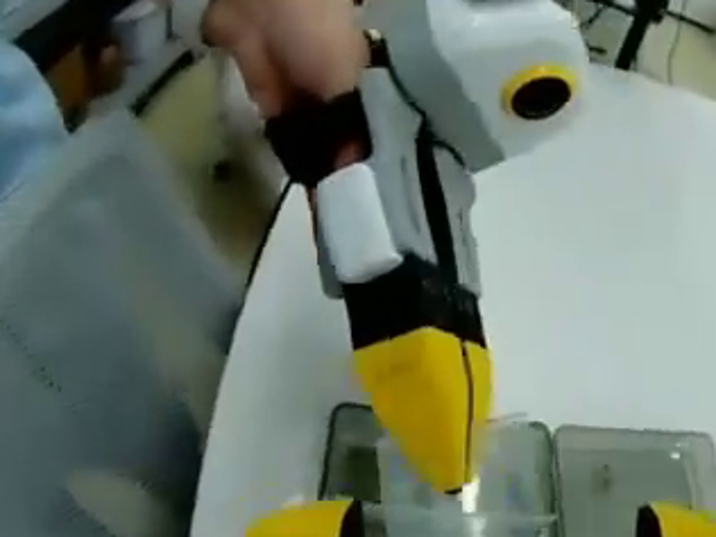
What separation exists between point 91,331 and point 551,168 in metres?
0.42

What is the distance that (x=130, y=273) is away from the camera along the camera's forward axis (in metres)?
0.28

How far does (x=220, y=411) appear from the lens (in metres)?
0.28

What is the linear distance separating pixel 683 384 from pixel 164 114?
2.04 metres

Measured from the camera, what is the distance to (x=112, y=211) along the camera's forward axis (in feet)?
0.84

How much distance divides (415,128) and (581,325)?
0.775ft

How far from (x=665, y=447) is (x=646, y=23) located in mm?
843

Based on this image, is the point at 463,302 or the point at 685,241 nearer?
the point at 463,302

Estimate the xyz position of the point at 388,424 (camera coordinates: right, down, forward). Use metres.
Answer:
(0.007, 0.045, 0.133)

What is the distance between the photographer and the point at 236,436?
27.4 cm

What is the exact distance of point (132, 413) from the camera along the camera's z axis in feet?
0.90

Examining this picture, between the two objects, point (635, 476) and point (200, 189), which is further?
point (200, 189)

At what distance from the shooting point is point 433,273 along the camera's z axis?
14.2 centimetres

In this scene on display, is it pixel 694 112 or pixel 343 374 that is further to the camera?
pixel 694 112

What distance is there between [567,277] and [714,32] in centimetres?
498.1

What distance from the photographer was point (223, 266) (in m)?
0.33

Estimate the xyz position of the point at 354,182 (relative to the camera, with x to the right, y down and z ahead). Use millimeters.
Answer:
(-2, -25, 140)

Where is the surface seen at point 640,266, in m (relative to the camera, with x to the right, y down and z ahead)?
(0.242, -0.004, 0.363)

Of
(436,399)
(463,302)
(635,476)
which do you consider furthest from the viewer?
(635,476)

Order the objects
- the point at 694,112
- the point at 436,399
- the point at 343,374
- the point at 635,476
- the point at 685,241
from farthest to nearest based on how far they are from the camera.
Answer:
the point at 694,112
the point at 685,241
the point at 343,374
the point at 635,476
the point at 436,399

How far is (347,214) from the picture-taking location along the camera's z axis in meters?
0.14

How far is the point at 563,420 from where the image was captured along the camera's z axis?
27.4 centimetres

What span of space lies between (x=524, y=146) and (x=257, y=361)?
21.3 centimetres
